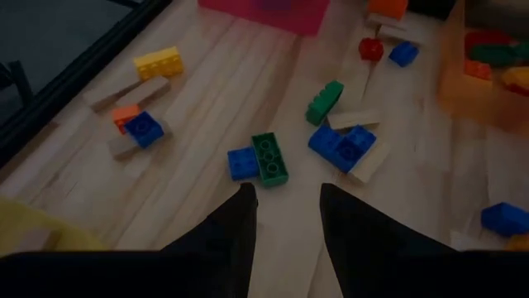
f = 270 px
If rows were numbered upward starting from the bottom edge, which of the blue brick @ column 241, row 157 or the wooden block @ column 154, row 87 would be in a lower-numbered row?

the blue brick

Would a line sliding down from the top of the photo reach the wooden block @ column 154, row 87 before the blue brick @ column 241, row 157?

yes

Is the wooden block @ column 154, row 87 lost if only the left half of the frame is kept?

no

